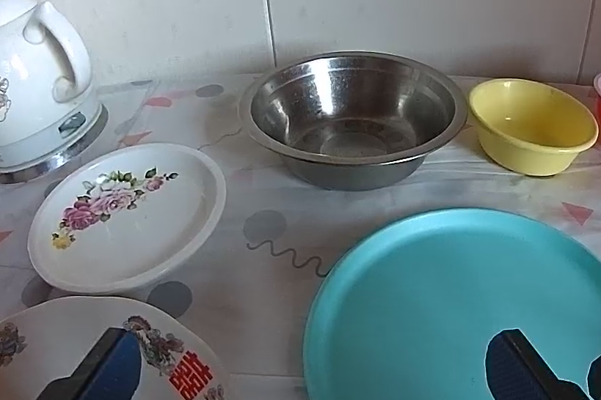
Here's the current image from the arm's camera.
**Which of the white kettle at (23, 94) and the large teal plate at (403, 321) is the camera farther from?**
The white kettle.

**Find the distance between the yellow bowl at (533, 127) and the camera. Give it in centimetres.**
About 37.9 centimetres.

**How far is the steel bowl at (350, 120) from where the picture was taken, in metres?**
About 0.411 metres.

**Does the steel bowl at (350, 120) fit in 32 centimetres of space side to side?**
Yes.

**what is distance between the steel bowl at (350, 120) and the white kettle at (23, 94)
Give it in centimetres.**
About 30.5 centimetres.

